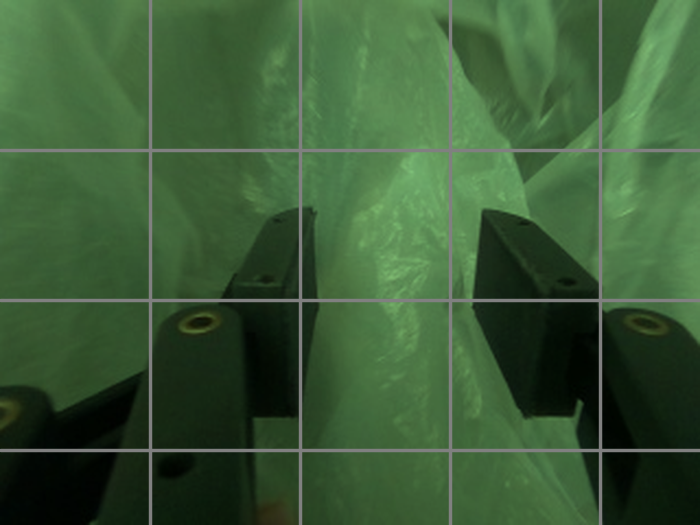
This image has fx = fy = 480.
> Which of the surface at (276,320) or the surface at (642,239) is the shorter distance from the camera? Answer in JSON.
{"answer": "surface at (276,320)"}
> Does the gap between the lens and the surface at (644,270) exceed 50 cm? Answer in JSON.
{"answer": false}
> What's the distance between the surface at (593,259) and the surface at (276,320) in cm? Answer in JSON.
{"answer_cm": 23.0}
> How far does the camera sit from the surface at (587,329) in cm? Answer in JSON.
{"answer_cm": 8.0}
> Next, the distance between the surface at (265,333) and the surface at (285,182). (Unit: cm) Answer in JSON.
{"answer_cm": 20.2}
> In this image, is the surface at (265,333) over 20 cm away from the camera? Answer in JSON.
{"answer": false}
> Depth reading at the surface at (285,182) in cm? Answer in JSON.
{"answer_cm": 27.6}
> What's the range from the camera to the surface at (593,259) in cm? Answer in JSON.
{"answer_cm": 25.9}
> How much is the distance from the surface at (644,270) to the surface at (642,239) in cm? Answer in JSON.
{"answer_cm": 1.7}
